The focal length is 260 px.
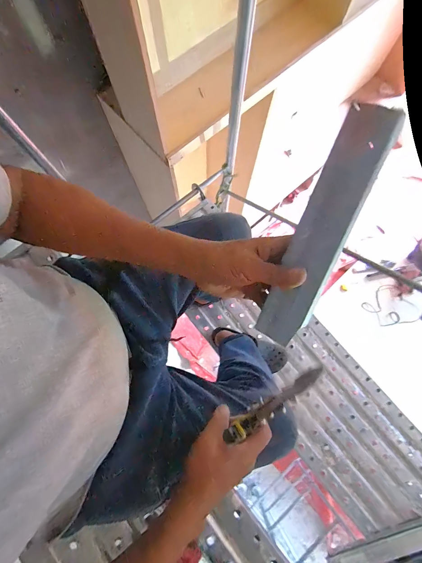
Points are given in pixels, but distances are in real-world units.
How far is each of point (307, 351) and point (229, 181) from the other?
803mm

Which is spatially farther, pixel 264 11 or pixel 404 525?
pixel 264 11

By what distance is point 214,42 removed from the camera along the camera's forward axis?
39.02 inches

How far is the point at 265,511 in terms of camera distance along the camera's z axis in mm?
2111

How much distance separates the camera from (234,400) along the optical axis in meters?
0.464

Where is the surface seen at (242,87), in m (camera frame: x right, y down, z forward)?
(0.097, -0.603, 0.822)

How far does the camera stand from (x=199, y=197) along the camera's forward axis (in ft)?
3.702

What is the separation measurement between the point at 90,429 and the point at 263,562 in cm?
44.8

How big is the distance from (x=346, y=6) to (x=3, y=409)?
1.624 m

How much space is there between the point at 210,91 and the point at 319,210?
3.409ft

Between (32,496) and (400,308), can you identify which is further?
(400,308)

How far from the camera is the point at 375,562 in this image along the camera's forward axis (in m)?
0.762

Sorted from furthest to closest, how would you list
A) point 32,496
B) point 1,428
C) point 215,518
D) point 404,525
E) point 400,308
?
point 400,308 → point 404,525 → point 215,518 → point 32,496 → point 1,428

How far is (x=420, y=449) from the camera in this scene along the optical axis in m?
0.872

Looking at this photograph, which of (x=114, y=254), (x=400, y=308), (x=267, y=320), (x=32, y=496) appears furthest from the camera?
(x=400, y=308)

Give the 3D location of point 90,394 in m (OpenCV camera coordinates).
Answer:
(-0.134, 0.125, 0.294)

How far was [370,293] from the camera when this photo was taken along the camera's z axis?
2.349 meters

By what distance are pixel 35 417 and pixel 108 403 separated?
0.110 m

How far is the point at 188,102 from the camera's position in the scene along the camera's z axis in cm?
106.1

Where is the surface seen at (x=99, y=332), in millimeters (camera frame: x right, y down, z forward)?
(-138, 63, 329)

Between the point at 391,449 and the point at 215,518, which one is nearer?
the point at 215,518

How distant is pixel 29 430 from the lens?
21.6 cm

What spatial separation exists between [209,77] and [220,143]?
2.629ft
